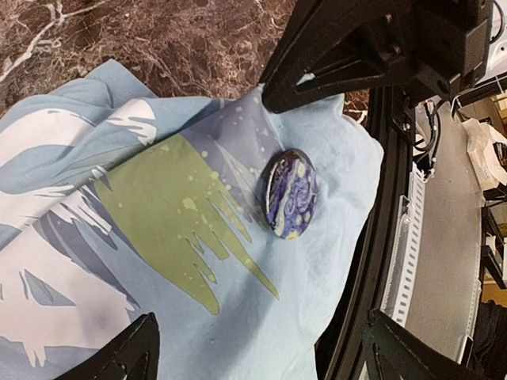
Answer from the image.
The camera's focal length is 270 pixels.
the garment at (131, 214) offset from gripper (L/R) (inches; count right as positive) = -2.0
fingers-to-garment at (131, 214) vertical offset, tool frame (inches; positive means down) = -1.4
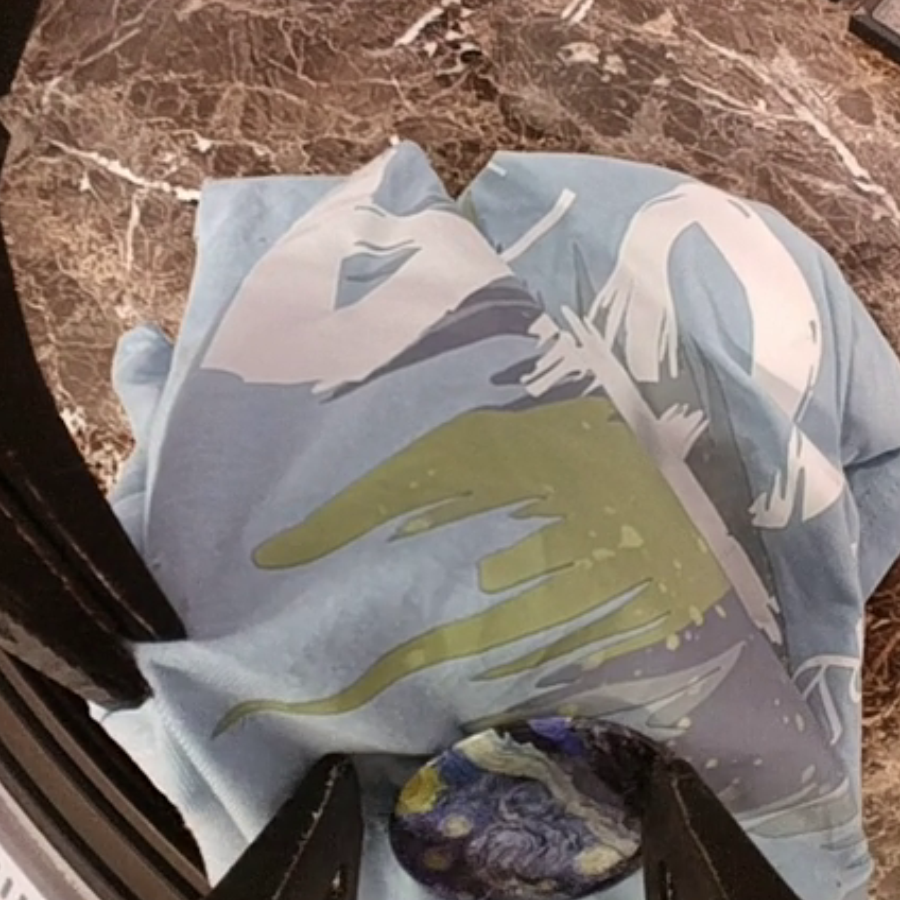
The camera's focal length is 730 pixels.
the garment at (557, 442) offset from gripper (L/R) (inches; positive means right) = 0.3
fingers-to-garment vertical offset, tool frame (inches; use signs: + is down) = -1.4
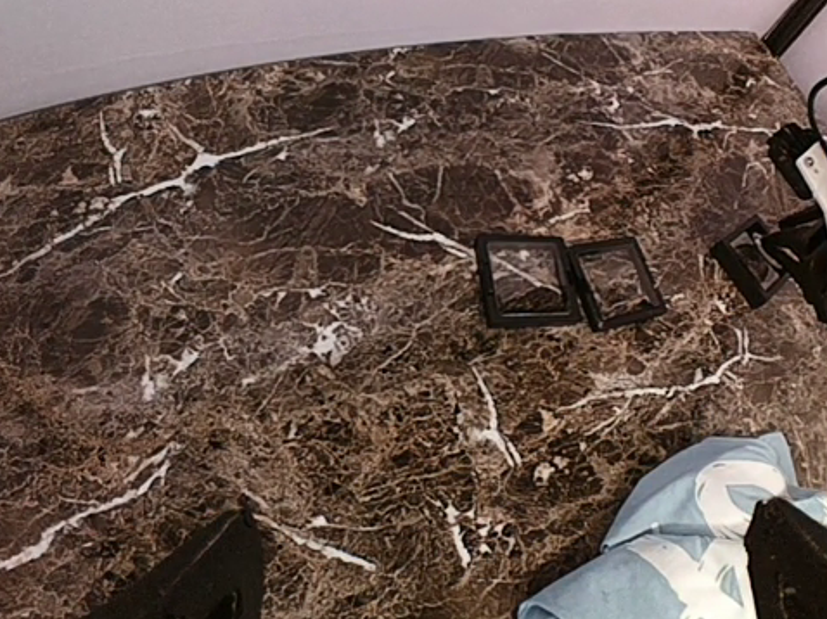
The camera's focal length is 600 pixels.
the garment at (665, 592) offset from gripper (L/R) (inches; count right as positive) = 4.2
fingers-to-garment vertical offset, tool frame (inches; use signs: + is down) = 8.8
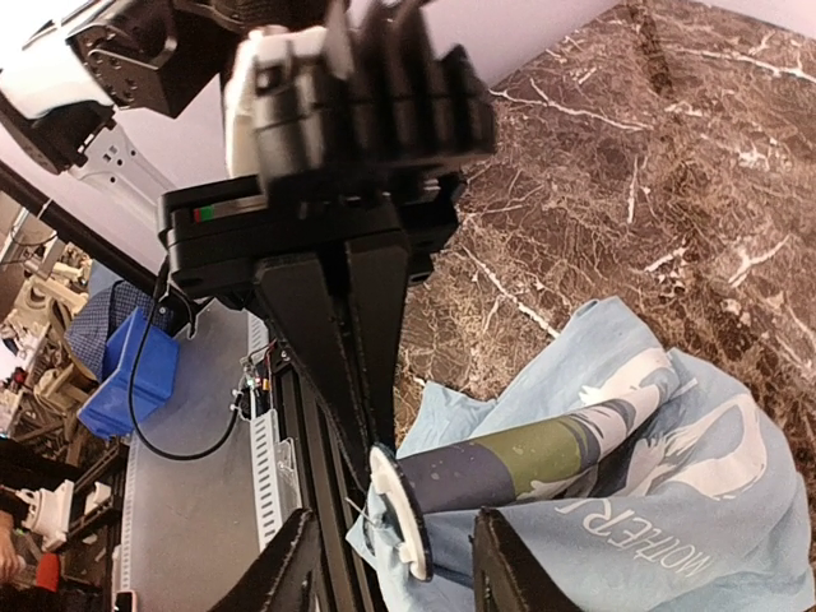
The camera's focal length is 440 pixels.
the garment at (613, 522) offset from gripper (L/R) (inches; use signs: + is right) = 3.0
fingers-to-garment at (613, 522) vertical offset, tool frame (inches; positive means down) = 1.5
